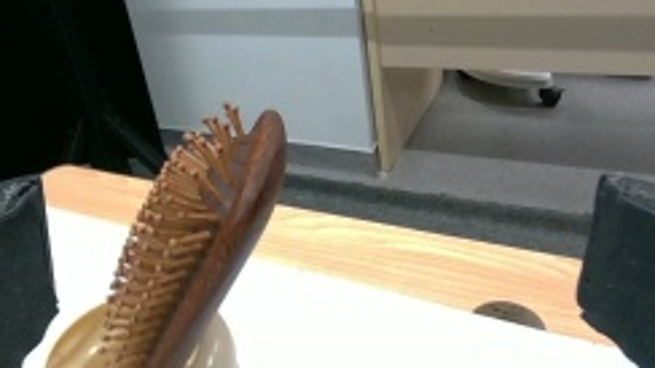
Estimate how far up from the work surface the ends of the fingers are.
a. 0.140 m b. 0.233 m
b. 0.233 m
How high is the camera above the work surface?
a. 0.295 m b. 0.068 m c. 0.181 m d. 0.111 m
a. 0.295 m
